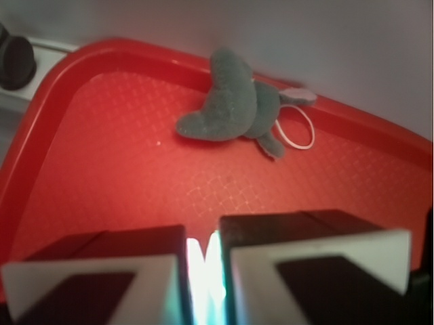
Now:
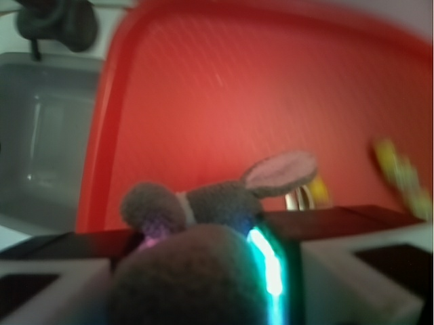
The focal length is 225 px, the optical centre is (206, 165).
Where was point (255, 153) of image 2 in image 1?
[190, 223]
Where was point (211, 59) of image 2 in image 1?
[151, 117]
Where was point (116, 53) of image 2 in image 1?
[45, 96]
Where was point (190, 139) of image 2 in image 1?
[116, 202]
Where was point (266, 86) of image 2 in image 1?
[207, 152]
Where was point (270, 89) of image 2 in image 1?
[211, 155]
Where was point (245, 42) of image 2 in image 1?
[188, 106]
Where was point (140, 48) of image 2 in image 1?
[74, 95]
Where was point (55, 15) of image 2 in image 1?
out of view
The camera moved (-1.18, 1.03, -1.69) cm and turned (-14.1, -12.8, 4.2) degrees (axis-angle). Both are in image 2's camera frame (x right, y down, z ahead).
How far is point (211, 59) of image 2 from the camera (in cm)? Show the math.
Match in image 1: (151, 117)
Lens distortion: small
Without the rotation = (151, 117) rotated by (14.1, 12.8, -4.2) degrees = (194, 60)
Disparity in x = 194 - 211 = -17 px
Pixels from centre = 194 - 206 = -12 px
Depth = (focal length · move right - pixels from centre · move ahead) / disparity = (225 · (-1.18) - (-12) · (-1.69)) / (-17) = (-265.5 - 20.28) / (-17) = -285.78 / (-17) = 16.8 cm
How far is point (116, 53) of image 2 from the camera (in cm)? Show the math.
Match in image 1: (45, 96)
Lens distortion: too large to triangulate
Depth by eye ≈ 16.9 cm
